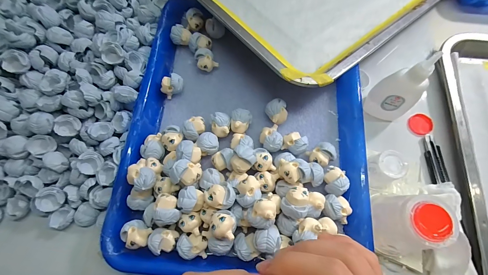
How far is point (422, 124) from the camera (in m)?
0.277
